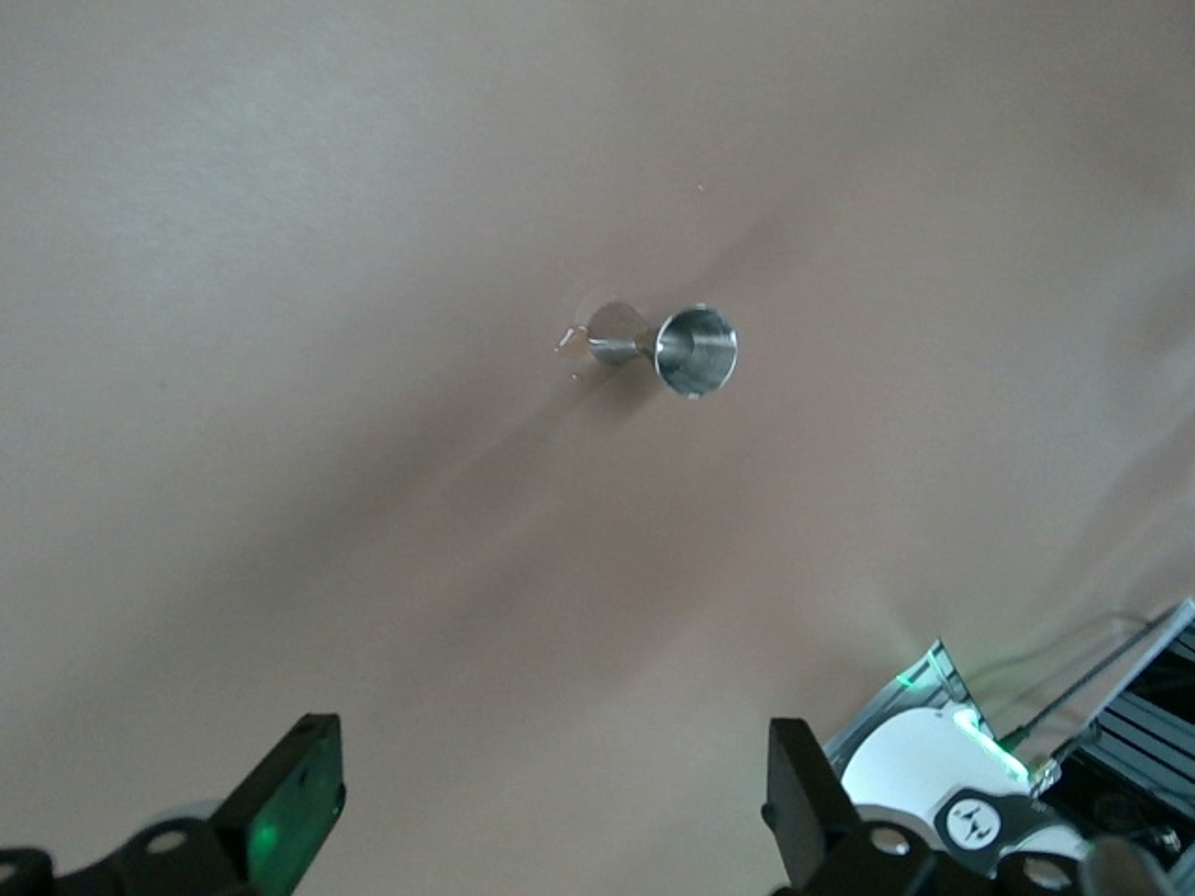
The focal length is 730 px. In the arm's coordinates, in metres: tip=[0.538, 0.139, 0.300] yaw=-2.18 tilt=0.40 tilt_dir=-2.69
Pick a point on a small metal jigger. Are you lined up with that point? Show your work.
Small metal jigger: pixel (691, 350)
Spot straight below the gripper: (409, 431)
Offset right in the image ≈ 0.147 m
Offset up in the image ≈ 0.049 m
Image right, in the arm's axes = (cos(yaw), sin(yaw)) = (cos(-2.18), sin(-2.18)) = (-0.572, -0.820)
Image up, in the arm's axes = (-sin(yaw), cos(yaw)) = (0.820, -0.572)
Move = offset right * image right + offset up * image up = 0.147 * (-0.572, -0.820) + 0.049 * (0.820, -0.572) = (-0.044, -0.149) m
Target = tip + move = (0.538, 0.139) + (-0.044, -0.149) = (0.494, -0.010) m
Distance to move = sqrt((-0.044)^2 + (-0.149)^2) = 0.155 m
Lined up (within 0.02 m)? 0.155 >= 0.02, so no
